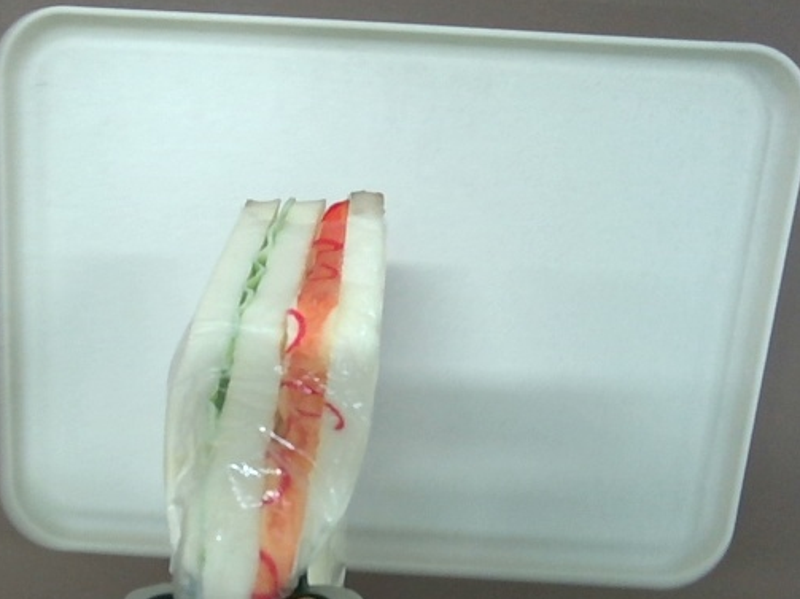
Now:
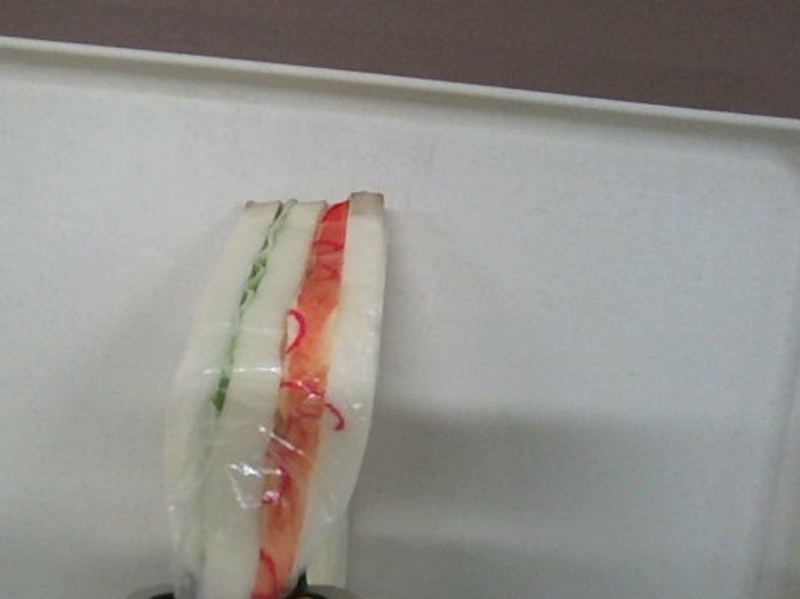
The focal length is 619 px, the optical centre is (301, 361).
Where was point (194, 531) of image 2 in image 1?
moved
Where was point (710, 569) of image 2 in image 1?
[690, 372]
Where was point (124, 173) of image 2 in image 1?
[271, 107]
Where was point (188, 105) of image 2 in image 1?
[315, 55]
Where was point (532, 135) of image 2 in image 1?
[562, 65]
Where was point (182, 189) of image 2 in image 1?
[313, 117]
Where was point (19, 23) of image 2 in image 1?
[192, 0]
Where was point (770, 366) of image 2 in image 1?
[733, 225]
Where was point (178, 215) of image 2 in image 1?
[311, 136]
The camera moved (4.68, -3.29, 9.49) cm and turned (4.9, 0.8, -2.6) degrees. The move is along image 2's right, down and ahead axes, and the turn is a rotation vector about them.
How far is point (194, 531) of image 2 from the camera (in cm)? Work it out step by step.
Match in image 1: it moved, so can't triangulate
Estimated depth ≈ 12.2 cm
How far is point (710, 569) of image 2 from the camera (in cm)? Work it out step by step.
Match in image 1: (690, 372)
Lens distortion: small
Without the rotation = (690, 372) rotated by (-4.9, -0.8, 2.6) degrees = (678, 442)
Shift in y = 442 − 569 = -127 px
Pixels from centre = 442 − 361 = 81 px
Depth = (focal length × move down − pixels from centre × move ahead) / shift = (619 × (-3.29) − 81 × 9.49) / (-127) = (-2036.51 − 768.69) / (-127) = -2805.2 / (-127) = 22.1 cm
